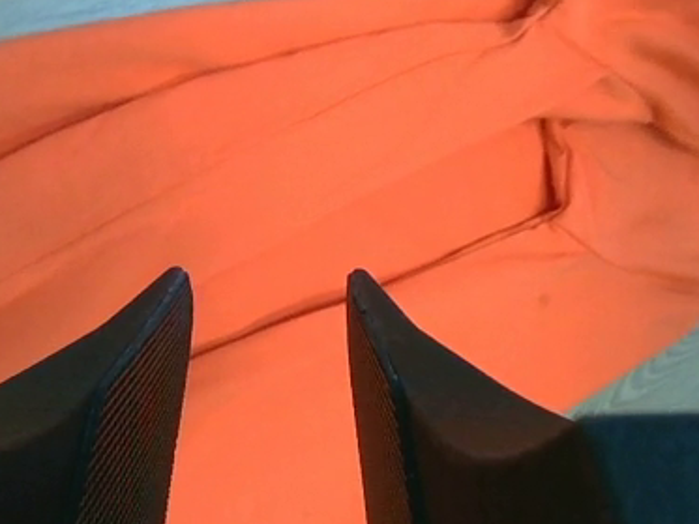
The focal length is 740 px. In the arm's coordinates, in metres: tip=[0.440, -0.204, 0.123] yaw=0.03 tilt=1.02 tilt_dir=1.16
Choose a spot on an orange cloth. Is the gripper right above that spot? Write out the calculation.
Orange cloth: at (542, 148)
Where the gripper would land: (96, 252)
Gap right in the image ≈ 0.224 m
Gap up in the image ≈ 0.041 m
Image right, in the arm's axes = (cos(yaw), sin(yaw)) = (cos(0.03), sin(0.03)) = (1.000, 0.030)
Image up, in the arm's axes = (-sin(yaw), cos(yaw)) = (-0.030, 1.000)
Move = gap right × image right + gap up × image up = 0.224 × (1.000, 0.030) + 0.041 × (-0.030, 1.000) = (0.223, 0.048) m
New position = tip + move = (0.440, -0.204) + (0.223, 0.048) = (0.663, -0.156) m
Length of the move = √(0.223² + 0.048²) = 0.228 m
Lined up (within 0.02 m)? 0.228 ≥ 0.02, so no
